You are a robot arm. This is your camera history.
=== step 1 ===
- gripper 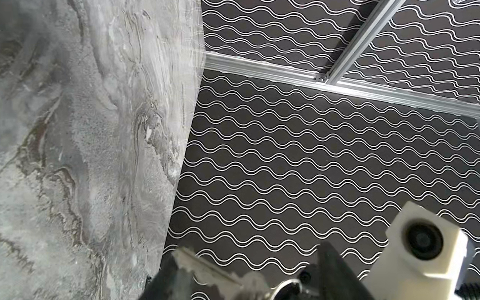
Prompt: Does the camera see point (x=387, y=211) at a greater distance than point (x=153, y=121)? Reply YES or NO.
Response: YES.

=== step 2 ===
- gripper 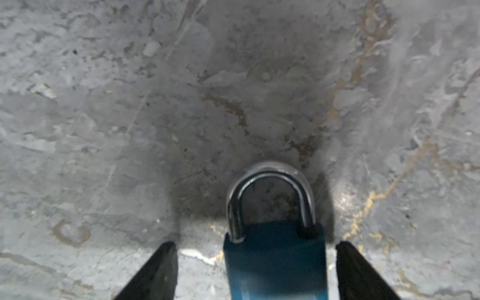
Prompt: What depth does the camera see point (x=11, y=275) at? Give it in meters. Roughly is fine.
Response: 0.12

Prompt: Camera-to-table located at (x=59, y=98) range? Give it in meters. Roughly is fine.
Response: 0.09

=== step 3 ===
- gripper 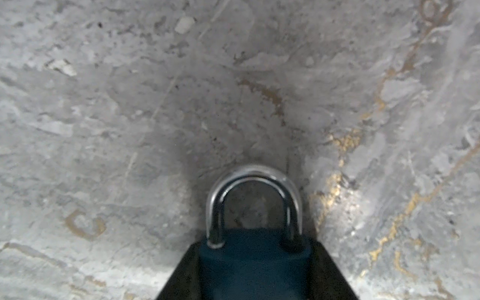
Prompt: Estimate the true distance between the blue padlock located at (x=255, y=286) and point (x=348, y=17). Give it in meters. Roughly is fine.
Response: 0.08

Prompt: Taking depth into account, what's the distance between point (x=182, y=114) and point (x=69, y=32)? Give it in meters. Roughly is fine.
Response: 0.04

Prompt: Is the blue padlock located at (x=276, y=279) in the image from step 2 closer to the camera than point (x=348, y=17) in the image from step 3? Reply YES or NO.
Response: NO.

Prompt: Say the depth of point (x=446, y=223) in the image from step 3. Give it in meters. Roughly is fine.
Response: 0.09

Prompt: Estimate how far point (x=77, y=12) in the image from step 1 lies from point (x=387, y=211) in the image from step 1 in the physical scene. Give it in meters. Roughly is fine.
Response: 0.77

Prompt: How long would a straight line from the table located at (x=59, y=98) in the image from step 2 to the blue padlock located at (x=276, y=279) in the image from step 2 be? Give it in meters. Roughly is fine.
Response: 0.10

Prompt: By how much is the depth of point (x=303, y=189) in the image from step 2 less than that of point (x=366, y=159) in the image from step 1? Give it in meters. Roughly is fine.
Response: 0.63

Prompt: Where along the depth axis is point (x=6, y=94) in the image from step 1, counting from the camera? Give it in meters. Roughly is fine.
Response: 0.13

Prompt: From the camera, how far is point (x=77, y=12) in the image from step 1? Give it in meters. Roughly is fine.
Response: 0.17

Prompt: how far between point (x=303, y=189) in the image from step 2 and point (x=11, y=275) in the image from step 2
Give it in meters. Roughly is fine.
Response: 0.13

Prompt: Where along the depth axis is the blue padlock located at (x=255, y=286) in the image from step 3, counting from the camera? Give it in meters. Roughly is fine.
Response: 0.09

